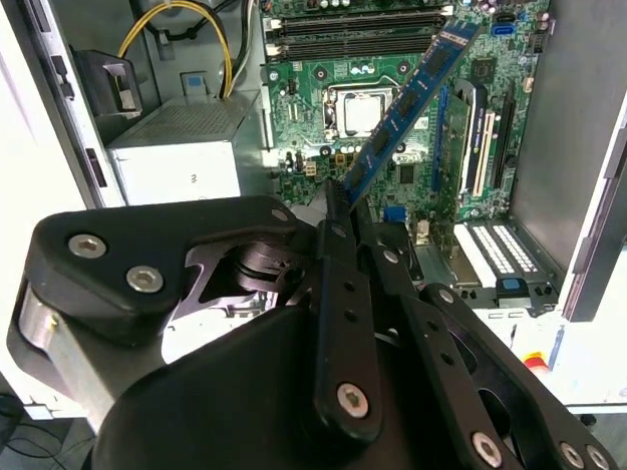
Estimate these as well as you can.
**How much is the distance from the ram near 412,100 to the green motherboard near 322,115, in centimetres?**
23.6

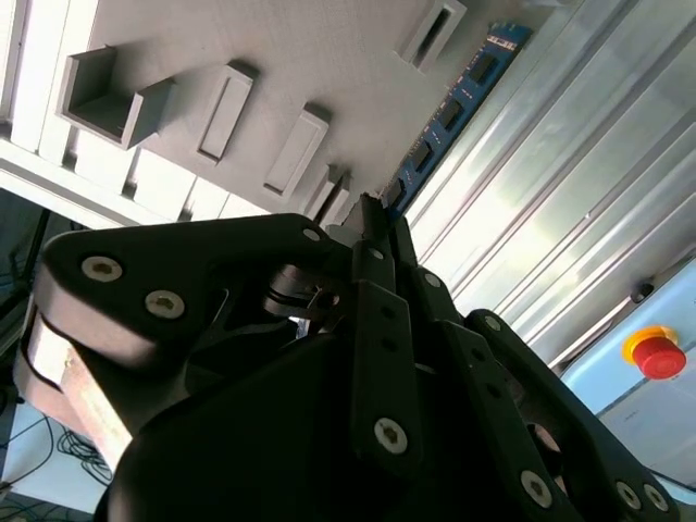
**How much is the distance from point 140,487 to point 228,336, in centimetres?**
5.0

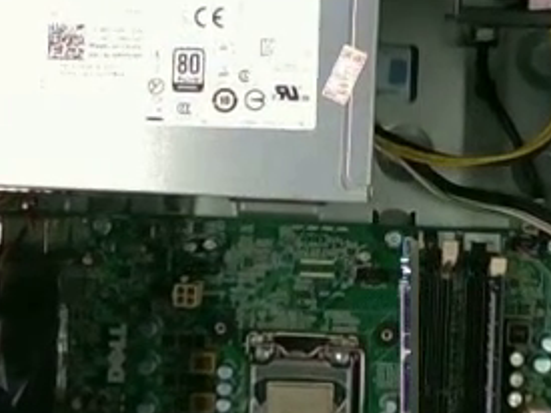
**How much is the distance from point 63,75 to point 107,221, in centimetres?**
15.0

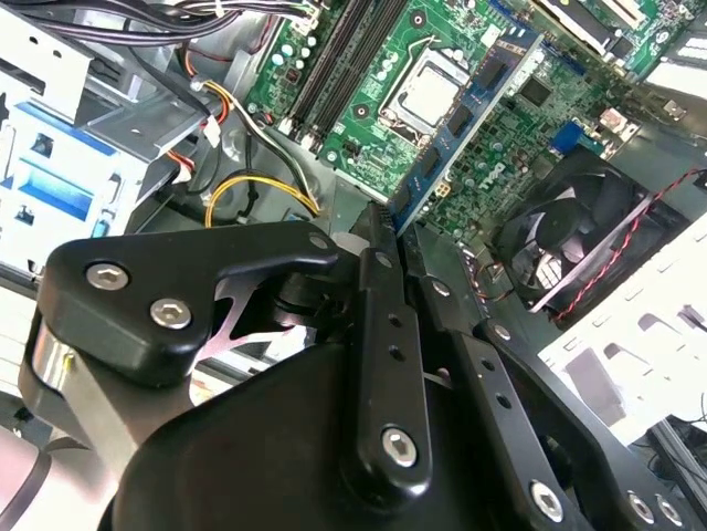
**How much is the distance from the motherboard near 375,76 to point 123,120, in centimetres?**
17.9

